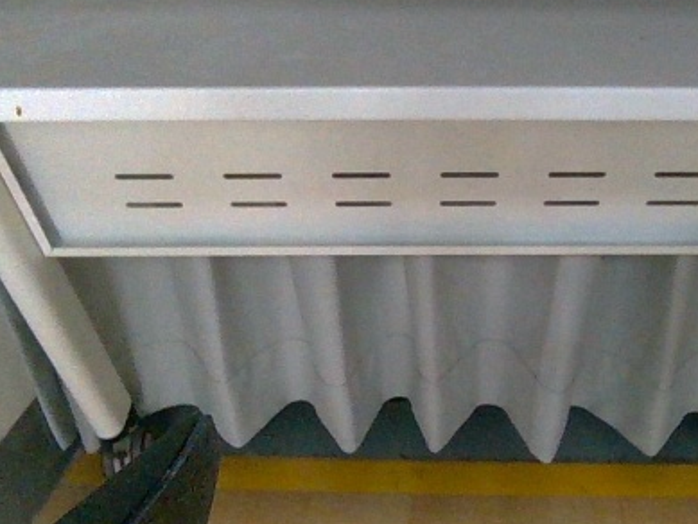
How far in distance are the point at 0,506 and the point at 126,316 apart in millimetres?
224

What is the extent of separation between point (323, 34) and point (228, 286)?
0.361 metres

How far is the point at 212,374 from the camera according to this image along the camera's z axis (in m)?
0.805

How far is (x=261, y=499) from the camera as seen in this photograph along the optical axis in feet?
2.758

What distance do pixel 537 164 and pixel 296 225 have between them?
21.6cm

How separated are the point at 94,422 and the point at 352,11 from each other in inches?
19.94

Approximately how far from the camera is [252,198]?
624 mm

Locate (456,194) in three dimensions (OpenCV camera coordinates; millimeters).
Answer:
(94, -58, 618)

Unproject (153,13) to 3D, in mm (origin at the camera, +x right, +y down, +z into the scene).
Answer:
(-138, -177, 529)

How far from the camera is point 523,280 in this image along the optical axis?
0.721 metres

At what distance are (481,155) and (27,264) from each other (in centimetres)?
40.1

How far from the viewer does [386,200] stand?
0.623m

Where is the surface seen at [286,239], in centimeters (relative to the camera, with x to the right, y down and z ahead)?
(-5.5, -2.0, 65.6)

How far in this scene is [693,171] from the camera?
576 millimetres

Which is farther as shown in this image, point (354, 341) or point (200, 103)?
point (354, 341)

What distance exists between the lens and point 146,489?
0.084 m

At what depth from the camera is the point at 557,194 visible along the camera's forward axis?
0.608 metres

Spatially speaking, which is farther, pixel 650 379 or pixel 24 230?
pixel 650 379

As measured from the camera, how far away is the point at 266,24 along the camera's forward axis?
50.0 centimetres

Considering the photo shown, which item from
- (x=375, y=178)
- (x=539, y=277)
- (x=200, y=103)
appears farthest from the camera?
(x=539, y=277)

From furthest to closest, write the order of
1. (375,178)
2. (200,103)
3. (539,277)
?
(539,277)
(375,178)
(200,103)

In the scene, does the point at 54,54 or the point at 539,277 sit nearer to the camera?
the point at 54,54

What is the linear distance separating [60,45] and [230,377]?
433mm
